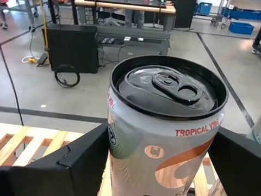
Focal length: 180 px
the black-topped can at 166,135 from gripper fingertips	4 centimeters
